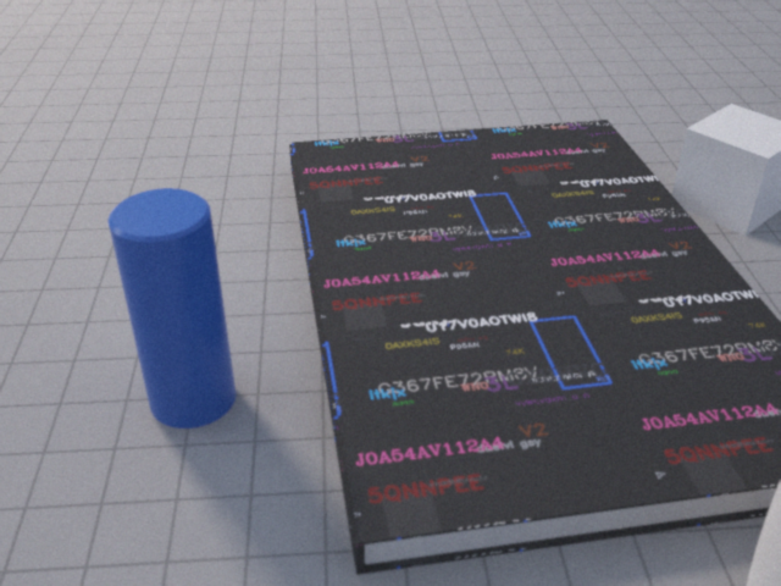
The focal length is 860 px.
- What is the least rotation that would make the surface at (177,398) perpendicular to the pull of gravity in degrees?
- 90°
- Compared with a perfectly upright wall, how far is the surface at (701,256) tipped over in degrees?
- 90°
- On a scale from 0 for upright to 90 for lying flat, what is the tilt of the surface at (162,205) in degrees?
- 90°
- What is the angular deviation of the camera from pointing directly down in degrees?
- 53°
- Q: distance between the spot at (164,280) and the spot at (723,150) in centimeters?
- 21.9 cm
